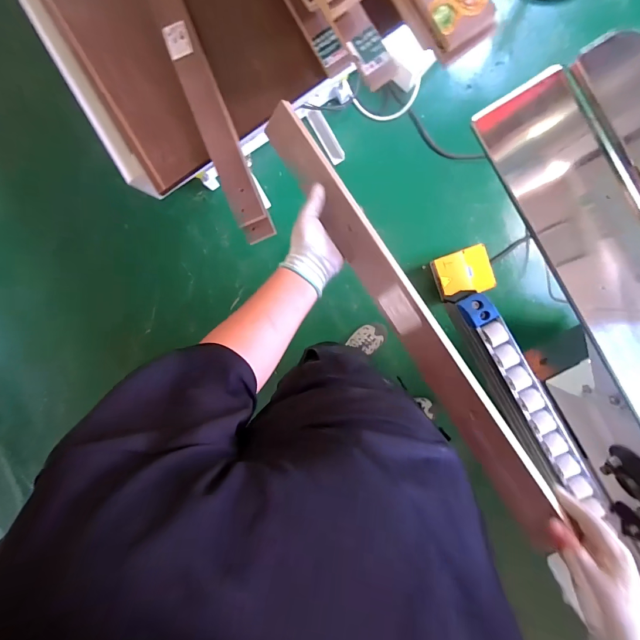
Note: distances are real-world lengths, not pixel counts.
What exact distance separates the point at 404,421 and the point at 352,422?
0.327 feet

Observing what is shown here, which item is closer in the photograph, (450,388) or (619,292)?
(450,388)

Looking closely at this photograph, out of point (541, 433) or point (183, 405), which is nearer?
point (183, 405)

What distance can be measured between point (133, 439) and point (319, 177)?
0.42 m

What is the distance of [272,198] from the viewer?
1371 mm

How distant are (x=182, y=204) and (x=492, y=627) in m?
1.63

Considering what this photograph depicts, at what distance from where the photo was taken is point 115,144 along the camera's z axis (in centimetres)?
70.6

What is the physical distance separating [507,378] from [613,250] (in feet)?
3.14

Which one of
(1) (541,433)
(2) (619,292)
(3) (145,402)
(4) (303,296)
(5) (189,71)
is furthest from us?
(2) (619,292)

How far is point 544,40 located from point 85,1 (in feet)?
5.21

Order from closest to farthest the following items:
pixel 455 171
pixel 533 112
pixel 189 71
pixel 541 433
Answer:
pixel 541 433 → pixel 189 71 → pixel 455 171 → pixel 533 112

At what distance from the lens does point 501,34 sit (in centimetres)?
133.5

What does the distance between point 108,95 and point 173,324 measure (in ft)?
3.32

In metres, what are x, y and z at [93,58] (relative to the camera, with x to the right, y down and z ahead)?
(-0.452, -0.520, 0.658)

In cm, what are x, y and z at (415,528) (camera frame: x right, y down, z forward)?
(7.4, 16.1, 25.6)

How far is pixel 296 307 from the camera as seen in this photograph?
44.2 cm

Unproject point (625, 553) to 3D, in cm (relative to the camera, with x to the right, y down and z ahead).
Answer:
(34.6, 26.5, 37.5)

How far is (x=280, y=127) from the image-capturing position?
0.51 metres

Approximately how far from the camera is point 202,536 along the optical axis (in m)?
0.16

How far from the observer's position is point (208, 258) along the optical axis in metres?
1.44

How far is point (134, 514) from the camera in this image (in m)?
0.16

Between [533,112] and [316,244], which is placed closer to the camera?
[316,244]

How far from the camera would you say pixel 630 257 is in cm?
103.7
